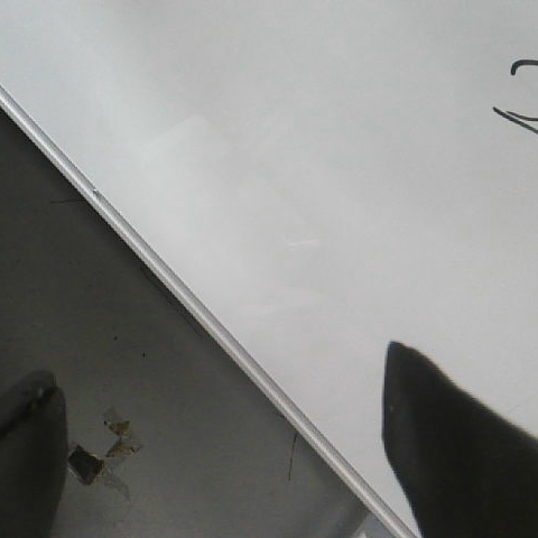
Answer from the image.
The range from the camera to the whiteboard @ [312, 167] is 0.397 metres.
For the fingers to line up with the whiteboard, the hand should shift 0.063 metres right.
